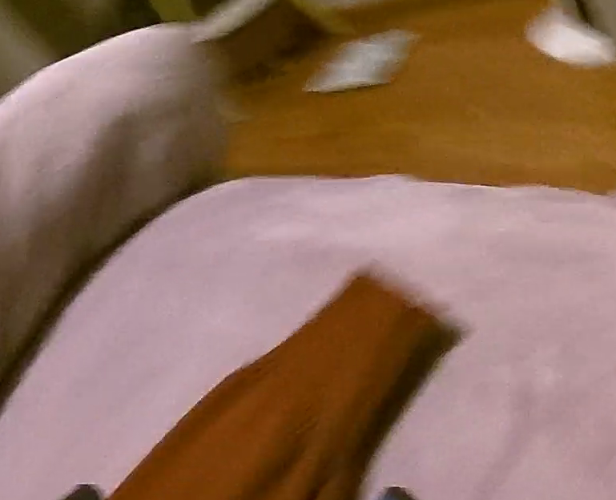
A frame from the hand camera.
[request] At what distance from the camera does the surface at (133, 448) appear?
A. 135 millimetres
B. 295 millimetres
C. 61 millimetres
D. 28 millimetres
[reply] B.
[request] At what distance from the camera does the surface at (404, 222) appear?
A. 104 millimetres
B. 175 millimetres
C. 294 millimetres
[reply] C.
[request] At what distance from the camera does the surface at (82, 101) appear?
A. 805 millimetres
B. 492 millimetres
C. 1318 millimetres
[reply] B.
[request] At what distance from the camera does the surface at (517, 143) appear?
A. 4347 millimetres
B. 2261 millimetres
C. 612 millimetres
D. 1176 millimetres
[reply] D.
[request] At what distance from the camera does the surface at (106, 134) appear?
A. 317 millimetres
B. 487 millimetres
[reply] B.
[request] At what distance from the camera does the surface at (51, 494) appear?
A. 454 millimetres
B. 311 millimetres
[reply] B.
